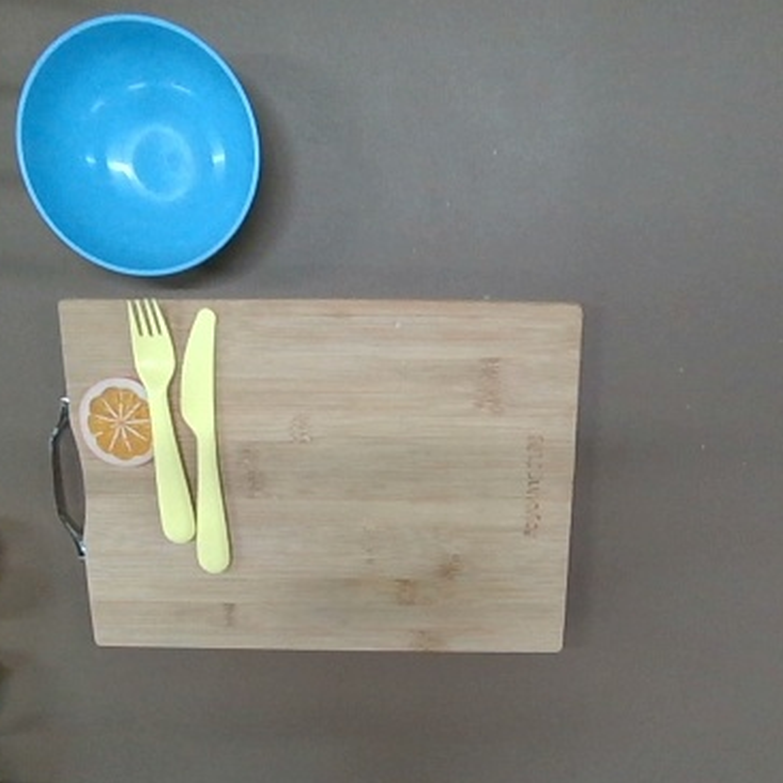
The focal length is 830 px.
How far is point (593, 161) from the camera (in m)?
0.503
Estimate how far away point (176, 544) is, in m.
0.556
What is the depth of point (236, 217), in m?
0.469
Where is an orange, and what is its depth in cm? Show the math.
Pixel: (116, 422)
Edges: (115, 379), (115, 463)
Apparent size = 463 − 379 = 84 px
Real size ≈ 5.4 cm
Distance from the camera = focal length × real size / apparent size = 830 × 5.4 / 84 = 53.4 cm
